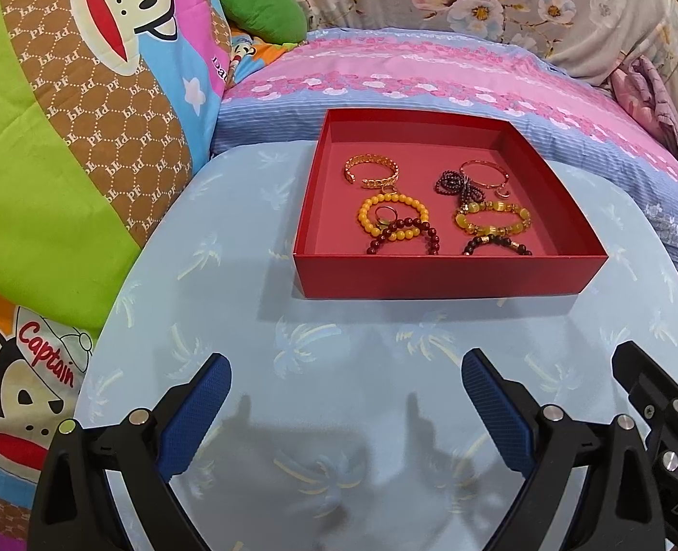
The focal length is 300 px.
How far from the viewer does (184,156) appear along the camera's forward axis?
1.039 feet

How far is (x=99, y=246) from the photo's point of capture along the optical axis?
0.703ft

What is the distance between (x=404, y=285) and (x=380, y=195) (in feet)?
0.378

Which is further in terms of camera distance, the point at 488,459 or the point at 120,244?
the point at 120,244

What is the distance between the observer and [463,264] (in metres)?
0.174

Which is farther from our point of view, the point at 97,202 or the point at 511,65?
the point at 511,65

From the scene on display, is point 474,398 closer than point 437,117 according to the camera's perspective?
Yes

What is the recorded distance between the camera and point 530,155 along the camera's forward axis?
0.264 meters

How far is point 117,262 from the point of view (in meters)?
0.238

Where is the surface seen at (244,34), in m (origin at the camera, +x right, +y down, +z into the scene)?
(-0.258, -0.641, 0.568)

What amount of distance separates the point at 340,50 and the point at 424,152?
52.2 centimetres

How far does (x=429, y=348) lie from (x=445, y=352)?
1.1 cm

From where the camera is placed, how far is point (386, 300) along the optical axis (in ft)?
0.693

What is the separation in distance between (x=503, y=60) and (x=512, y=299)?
35.51 inches

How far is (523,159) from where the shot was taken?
11.00 inches

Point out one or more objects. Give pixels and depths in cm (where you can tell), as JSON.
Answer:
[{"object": "gold chain cuff", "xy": [372, 172]}, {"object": "table", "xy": [228, 302], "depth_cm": 21.9}, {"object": "thin gold bangle", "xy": [483, 174]}, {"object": "black bead bracelet", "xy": [498, 245]}, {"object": "red box", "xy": [445, 278], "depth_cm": 18.6}, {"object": "dark beaded strand", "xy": [457, 186]}]

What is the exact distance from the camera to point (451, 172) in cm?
29.7

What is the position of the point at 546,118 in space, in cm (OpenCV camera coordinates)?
(35.3, -26.5, 36.1)
